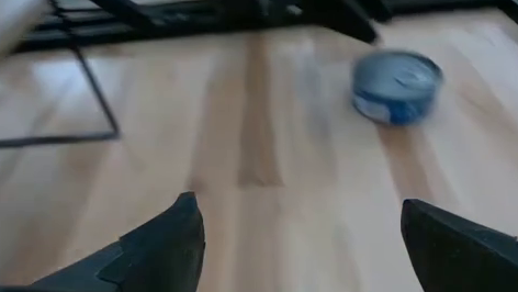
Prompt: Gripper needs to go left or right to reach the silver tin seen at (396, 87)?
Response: Right, no doubt.

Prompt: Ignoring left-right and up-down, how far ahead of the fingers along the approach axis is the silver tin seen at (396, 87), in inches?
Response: That'd be 9.5 in.

